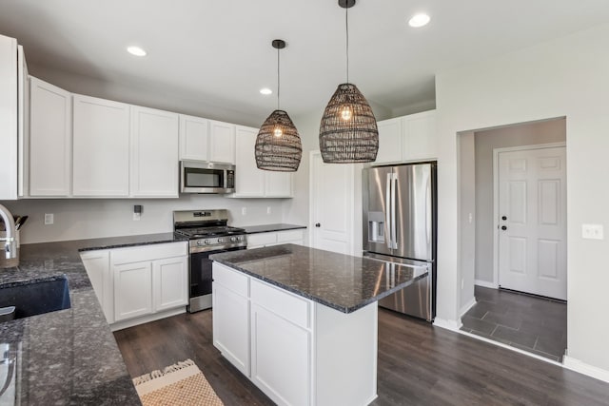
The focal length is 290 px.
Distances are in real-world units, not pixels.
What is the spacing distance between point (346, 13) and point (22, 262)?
114 inches

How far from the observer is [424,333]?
118 inches

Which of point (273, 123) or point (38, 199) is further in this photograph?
point (38, 199)

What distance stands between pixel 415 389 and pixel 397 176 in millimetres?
2117

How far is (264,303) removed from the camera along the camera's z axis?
1952 millimetres

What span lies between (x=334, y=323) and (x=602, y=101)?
104 inches

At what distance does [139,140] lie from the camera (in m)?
3.29

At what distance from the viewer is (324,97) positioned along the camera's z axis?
388cm

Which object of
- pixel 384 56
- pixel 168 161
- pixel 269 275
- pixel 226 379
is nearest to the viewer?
pixel 269 275

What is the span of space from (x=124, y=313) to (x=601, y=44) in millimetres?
4771

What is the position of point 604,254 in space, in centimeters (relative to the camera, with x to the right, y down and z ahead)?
(229, 39, 224)

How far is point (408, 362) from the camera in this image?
245cm

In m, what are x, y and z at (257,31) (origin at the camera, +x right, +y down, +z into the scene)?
(-0.38, -1.37, 2.36)

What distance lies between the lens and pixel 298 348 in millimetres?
1699

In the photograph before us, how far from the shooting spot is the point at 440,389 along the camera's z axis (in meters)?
2.12

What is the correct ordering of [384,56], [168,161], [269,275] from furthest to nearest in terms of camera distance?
[168,161]
[384,56]
[269,275]

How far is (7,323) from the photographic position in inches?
43.5

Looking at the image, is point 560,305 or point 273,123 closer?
point 273,123

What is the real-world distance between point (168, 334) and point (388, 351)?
2126 mm

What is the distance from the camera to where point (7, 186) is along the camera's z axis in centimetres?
200

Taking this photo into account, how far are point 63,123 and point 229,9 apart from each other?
1.95 metres

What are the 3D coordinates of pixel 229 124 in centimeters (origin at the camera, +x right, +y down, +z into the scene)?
(-103, -109, 407)

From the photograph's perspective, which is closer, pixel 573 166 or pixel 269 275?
pixel 269 275
